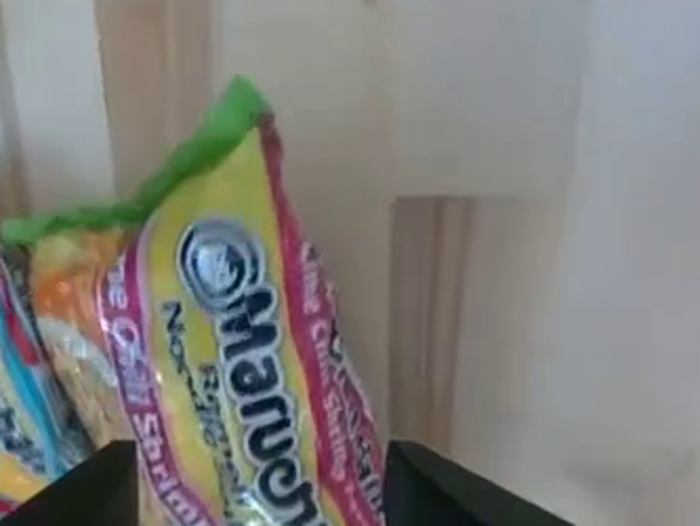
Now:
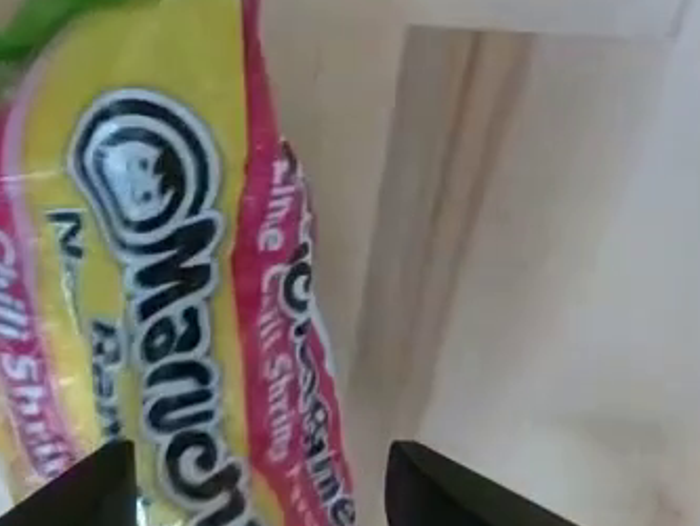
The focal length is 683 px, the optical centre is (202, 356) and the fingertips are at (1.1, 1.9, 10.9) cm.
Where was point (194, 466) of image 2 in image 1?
[280, 482]
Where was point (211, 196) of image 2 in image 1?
[262, 271]
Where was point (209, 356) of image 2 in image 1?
[284, 392]
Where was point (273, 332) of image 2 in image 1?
[324, 373]
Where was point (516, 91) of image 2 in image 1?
[469, 238]
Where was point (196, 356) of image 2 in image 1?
[276, 392]
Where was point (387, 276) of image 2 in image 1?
[404, 366]
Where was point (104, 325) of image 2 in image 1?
[205, 366]
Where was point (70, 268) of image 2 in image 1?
[176, 340]
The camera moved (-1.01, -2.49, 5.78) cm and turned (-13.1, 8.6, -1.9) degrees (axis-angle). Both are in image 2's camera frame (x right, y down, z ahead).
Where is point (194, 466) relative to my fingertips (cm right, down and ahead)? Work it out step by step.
Match in image 1: (280, 482)
Lens distortion: small
With the camera's turn undone = (280, 482) rotated by (13.1, -8.6, 1.9) degrees = (175, 325)
Shift in y = 325 − 466 = -141 px
Pixels from centre = 325 − 356 = -31 px
Depth = (focal length × move down − pixels from centre × move ahead) / shift = (683 × (-2.49) − (-31) × 5.78) / (-141) = (-1700.67 − (-179.18)) / (-141) = -1521.49 / (-141) = 10.8 cm
Right of the camera = (x − centre x) × depth / focal length = (194 − 202) × 10.8 / 683 = -0.1 cm
Down from the camera = (y − centre y) × depth / focal length = (466 − 356) × 10.8 / 683 = 1.7 cm
From the fingertips = (right, down, depth) − fingertips = (-0.1, 1.7, 10.8) − (1.1, 1.9, 10.9) = (-1.2, -0.2, -0.1) cm
Is that point where the fingertips would close? yes
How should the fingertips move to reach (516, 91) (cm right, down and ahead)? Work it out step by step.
Match in image 1: (469, 238)
Lens distortion: small
With the camera's turn undone = (469, 238) rotated by (13.1, -8.6, 1.9) degrees = (376, 85)
Shift in x = 376 − 516 = -140 px
Pixels from centre = 376 − 202 = 174 px
Depth = (focal length × move right − pixels from centre × move ahead) / shift = (683 × (-1.01) − 174 × 5.78) / (-140) = (-689.83 − 1005.72) / (-140) = -1695.55 / (-140) = 12.1 cm
Right of the camera = (x − centre x) × depth / focal length = (516 − 202) × 12.1 / 683 = 5.6 cm
Down from the camera = (y − centre y) × depth / focal length = (91 − 356) × 12.1 / 683 = -4.7 cm
From the fingertips = (right, down, depth) − fingertips = (5.6, -4.7, 12.1) − (1.1, 1.9, 10.9) = (4.5, -6.6, 1.2) cm
Is that point where the fingertips would close? no
